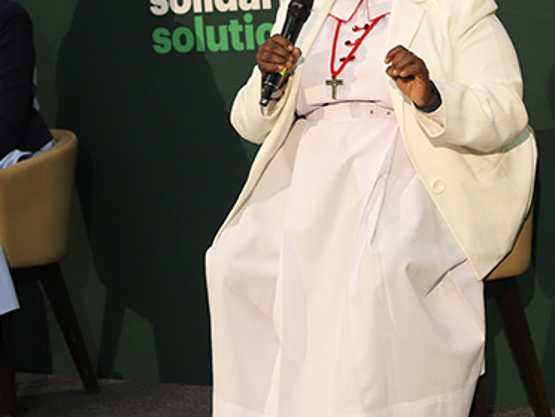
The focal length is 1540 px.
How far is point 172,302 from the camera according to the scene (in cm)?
522

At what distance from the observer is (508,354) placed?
4653 mm

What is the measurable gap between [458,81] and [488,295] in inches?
26.3

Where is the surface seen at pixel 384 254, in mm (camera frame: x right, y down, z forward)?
(259, 112, 3747)

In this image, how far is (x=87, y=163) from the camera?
17.5 feet

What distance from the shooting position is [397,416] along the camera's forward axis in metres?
3.75

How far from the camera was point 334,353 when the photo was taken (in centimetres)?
376

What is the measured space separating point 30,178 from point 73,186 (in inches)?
12.0

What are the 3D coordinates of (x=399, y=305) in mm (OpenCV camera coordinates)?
(294, 234, 3741)

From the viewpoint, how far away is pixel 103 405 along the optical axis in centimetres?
491

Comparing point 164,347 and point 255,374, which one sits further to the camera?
point 164,347

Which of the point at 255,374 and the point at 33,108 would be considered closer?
the point at 255,374

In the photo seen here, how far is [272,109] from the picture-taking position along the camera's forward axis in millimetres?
4066

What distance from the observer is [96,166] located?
530cm

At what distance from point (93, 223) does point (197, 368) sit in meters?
0.62

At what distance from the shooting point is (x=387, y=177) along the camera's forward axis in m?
3.96

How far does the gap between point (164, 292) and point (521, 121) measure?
173cm

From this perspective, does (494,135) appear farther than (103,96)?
No

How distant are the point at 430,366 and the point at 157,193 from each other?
167 centimetres

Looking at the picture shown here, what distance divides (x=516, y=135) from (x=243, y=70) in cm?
126

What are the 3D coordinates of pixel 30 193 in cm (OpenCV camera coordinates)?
(-75, -5, 466)
